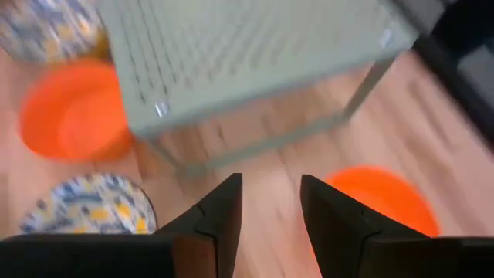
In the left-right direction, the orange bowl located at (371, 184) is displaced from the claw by 12.3 centimetres right.
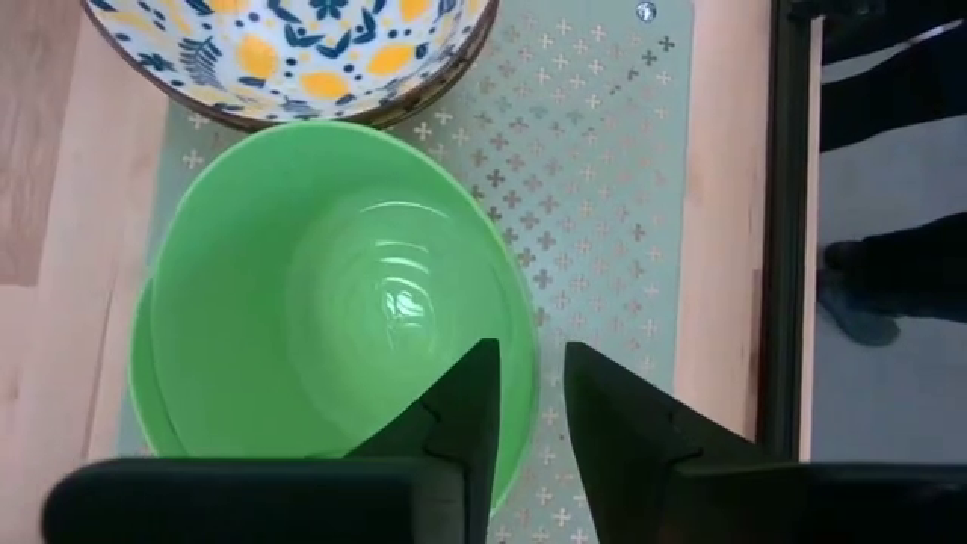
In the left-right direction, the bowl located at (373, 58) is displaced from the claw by 5.1 centimetres left.
